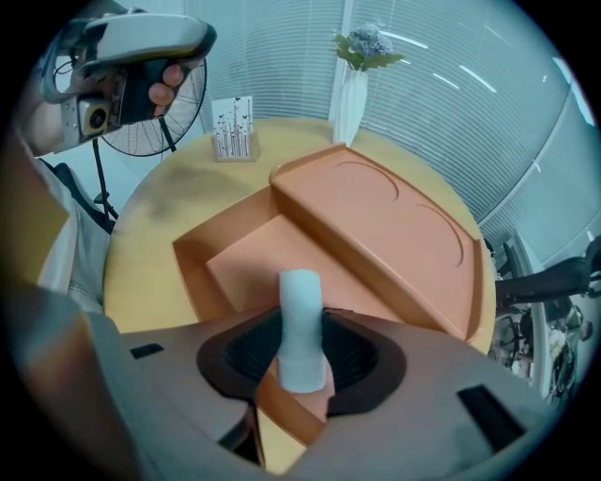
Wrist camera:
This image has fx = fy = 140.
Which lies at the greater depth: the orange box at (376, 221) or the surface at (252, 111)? The surface at (252, 111)
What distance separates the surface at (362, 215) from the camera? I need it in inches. Roughly 5.0 inches
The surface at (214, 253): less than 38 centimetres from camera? Yep
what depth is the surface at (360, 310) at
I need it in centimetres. Roughly 13.2 centimetres
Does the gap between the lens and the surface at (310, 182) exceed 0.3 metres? Nope
